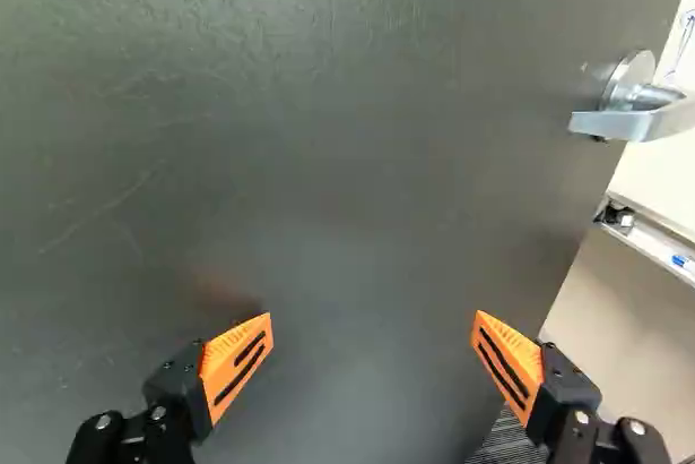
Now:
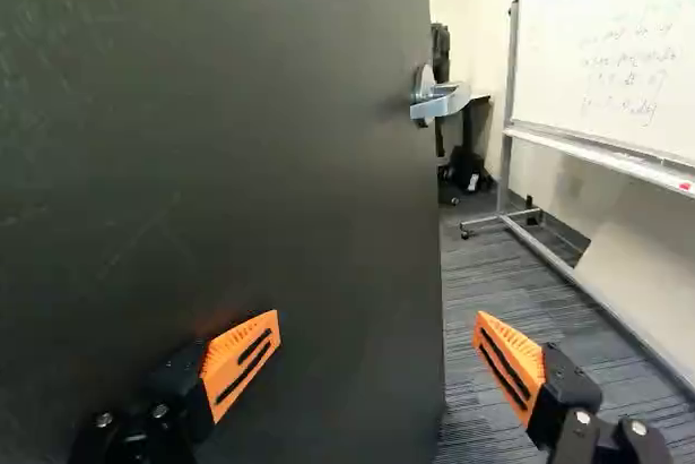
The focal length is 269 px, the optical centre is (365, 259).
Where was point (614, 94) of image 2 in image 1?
hidden
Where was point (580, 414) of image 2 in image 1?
on the gripper
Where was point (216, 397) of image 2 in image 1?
on the gripper
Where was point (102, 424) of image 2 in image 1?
on the gripper
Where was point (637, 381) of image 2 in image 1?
hidden
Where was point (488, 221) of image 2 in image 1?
hidden
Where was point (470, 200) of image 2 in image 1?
hidden
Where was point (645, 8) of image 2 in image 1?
hidden
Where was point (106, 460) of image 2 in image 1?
on the gripper
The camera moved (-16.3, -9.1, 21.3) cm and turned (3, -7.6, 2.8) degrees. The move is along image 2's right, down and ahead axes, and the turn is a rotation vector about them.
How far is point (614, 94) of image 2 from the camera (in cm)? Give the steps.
In image 1: hidden, so can't triangulate
Estimated depth ~ 88.3 cm
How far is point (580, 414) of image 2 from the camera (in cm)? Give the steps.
In image 1: it moves with the camera, so can't triangulate
Estimated depth ~ 10.4 cm
